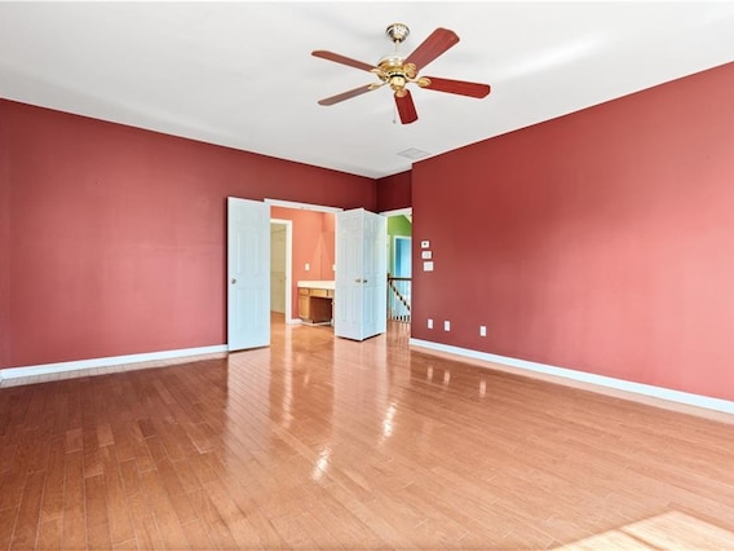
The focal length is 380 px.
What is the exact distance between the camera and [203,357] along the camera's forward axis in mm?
5090

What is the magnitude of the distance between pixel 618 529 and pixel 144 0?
3.99 meters

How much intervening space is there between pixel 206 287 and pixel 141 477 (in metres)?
3.40

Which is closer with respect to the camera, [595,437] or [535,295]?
[595,437]

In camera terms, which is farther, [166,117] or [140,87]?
[166,117]

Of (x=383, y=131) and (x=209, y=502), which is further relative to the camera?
(x=383, y=131)

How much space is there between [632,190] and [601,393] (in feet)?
6.46

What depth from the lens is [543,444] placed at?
2.56 metres

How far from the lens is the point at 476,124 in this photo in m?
4.40

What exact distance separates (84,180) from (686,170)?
241 inches

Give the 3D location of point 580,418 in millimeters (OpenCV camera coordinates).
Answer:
(1718, 1146, 2982)

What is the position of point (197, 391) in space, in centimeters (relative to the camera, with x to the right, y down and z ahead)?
(-162, 111, 374)

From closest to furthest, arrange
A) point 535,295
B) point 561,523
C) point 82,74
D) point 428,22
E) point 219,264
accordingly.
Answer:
1. point 561,523
2. point 428,22
3. point 82,74
4. point 535,295
5. point 219,264

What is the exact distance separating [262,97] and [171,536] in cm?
362

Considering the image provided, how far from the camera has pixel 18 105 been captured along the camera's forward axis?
412cm

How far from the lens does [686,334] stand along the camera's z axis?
3.23 m

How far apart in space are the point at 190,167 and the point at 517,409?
15.9 feet

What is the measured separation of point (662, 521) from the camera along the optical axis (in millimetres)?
1752

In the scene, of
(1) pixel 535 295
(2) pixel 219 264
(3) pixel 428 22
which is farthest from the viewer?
(2) pixel 219 264

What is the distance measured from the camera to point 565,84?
341 cm

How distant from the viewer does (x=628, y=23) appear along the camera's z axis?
2553 millimetres

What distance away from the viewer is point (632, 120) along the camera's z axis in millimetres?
3549

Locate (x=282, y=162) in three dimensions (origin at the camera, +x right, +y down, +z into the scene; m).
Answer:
(-1.30, -1.76, 6.00)
